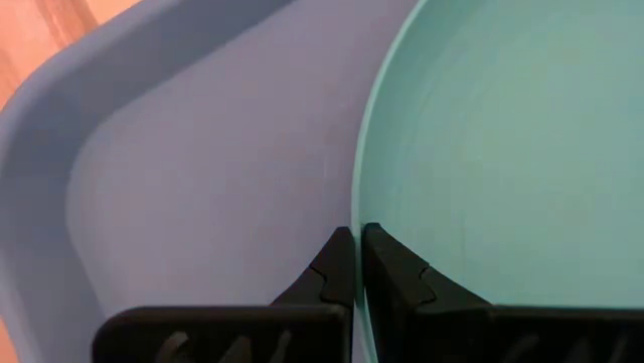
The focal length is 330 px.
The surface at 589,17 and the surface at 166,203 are 170 mm apart.
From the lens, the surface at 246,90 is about 129 mm away.
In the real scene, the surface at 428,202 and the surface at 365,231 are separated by 32 mm, point to point.
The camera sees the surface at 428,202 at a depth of 118 mm.
